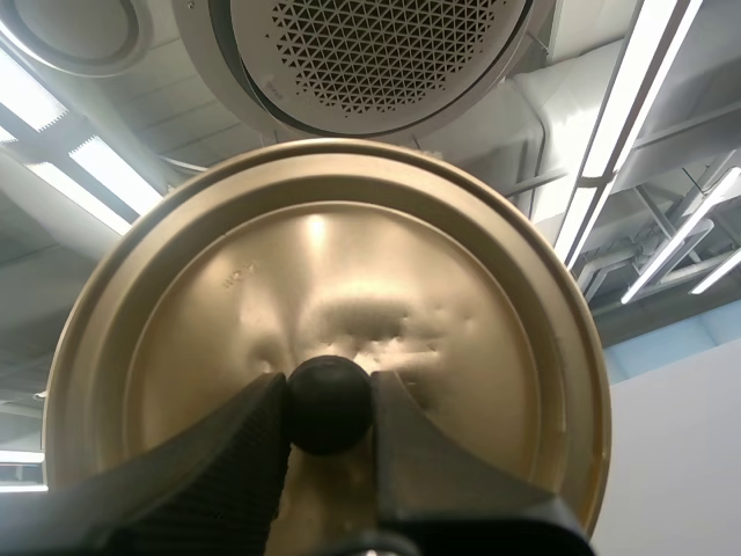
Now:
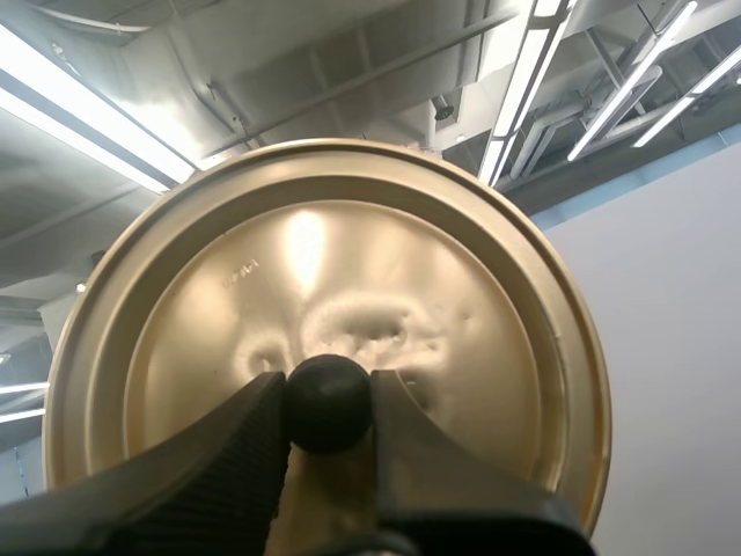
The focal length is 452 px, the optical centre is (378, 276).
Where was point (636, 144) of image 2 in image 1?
[694, 290]
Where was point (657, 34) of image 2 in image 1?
[703, 193]
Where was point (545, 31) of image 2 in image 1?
[593, 189]
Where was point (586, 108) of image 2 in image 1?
[637, 254]
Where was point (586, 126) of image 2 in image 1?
[639, 271]
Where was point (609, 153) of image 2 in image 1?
[665, 298]
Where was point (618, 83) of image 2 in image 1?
[669, 233]
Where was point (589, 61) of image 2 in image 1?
[638, 212]
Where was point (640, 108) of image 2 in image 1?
[695, 256]
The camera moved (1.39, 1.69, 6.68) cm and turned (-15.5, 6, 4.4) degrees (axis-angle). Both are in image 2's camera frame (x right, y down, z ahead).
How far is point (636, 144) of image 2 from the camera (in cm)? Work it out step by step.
Match in image 1: (694, 290)
Lens distortion: small
Corrected for the turn = (694, 290) rotated by (15.5, -6, -4.4) degrees = (633, 147)
Shift in x = 633 - 636 = -3 px, too small to triangulate
Depth by eye ~ 342.4 cm
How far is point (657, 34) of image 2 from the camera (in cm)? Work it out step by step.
Match in image 1: (703, 193)
Lens distortion: small
Corrected for the turn = (703, 193) rotated by (15.5, -6, -4.4) degrees = (651, 43)
Shift in y = 43 - 34 = 9 px, too small to triangulate
Depth by eye ~ 233.8 cm
